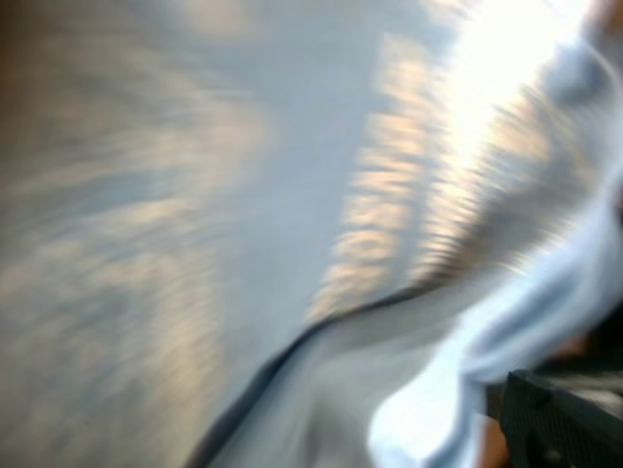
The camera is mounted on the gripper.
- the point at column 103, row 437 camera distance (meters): 0.095
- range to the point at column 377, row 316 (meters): 0.158
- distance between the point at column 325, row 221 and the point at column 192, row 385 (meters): 0.058
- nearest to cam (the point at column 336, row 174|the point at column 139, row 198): point at column 139, row 198
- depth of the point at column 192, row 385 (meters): 0.111
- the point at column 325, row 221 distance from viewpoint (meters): 0.125
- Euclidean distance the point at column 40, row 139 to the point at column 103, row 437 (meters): 0.068
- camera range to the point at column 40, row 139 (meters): 0.070
